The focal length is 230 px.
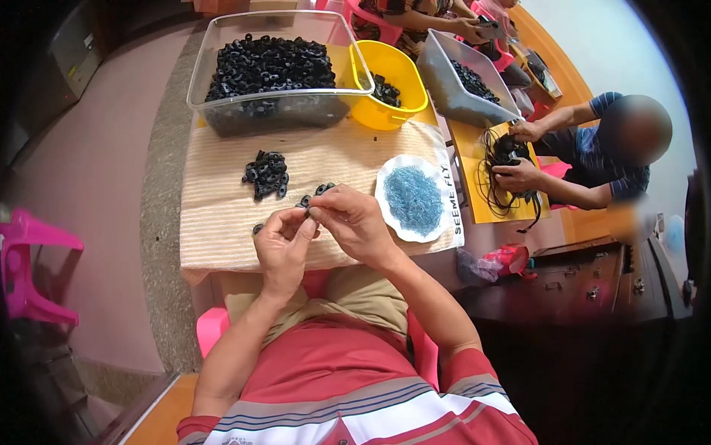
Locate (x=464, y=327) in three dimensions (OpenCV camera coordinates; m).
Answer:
(0.179, 0.170, 0.319)

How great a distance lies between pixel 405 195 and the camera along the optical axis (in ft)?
1.456

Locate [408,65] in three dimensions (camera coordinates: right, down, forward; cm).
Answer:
(13.0, -38.2, 45.8)

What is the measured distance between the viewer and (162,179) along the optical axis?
2.378 ft

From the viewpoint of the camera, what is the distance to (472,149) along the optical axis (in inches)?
26.80

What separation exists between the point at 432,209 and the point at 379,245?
216 mm

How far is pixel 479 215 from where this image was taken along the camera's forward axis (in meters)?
0.563

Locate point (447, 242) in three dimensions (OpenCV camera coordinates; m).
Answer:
(0.210, 0.045, 0.498)

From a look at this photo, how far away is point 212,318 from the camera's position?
33.6 cm

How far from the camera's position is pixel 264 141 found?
40.3 centimetres

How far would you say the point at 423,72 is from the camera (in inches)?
22.93

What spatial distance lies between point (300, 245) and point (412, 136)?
15.57 inches

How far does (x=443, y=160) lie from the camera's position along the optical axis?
1.781ft

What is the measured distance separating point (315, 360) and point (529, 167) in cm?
70.0

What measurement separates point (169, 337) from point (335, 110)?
0.984 meters

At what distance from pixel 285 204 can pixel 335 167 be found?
0.401 feet

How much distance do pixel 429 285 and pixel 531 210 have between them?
69.4 centimetres

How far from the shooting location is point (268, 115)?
1.151ft
